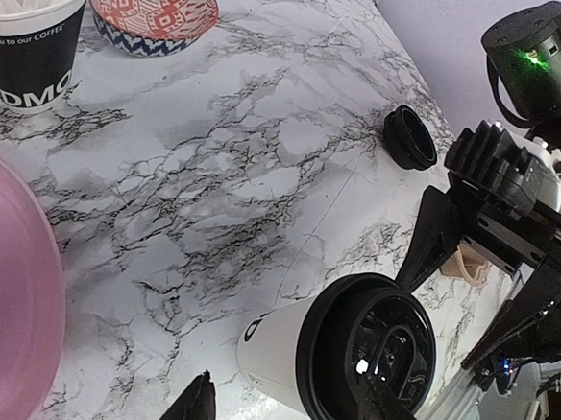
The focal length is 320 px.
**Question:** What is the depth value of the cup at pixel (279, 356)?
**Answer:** 5.8 inches

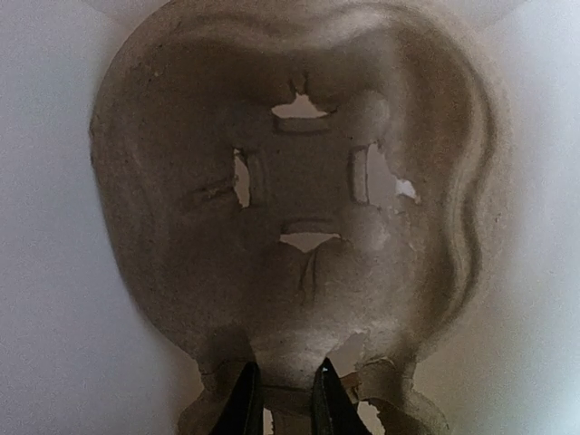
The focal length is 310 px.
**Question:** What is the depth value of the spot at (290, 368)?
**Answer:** 3.3 inches

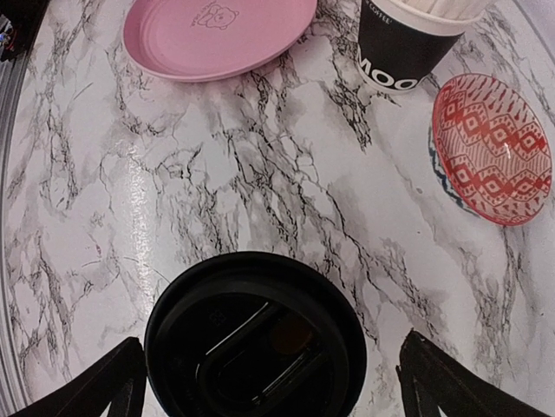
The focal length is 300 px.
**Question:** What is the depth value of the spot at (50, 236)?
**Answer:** 9.3 inches

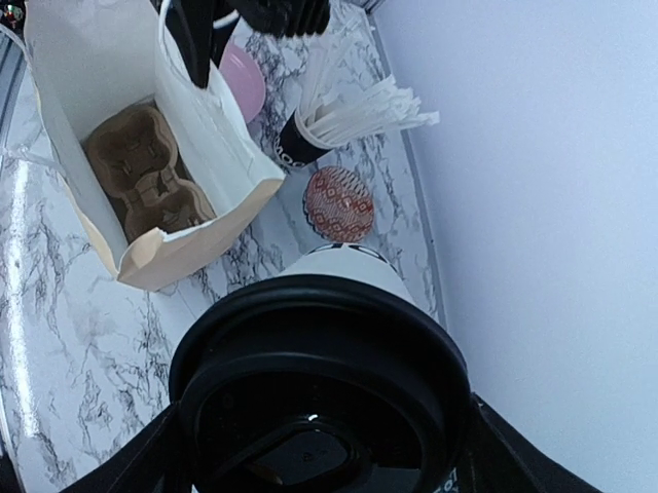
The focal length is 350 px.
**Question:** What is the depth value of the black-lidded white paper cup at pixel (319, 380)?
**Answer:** 2.9 inches

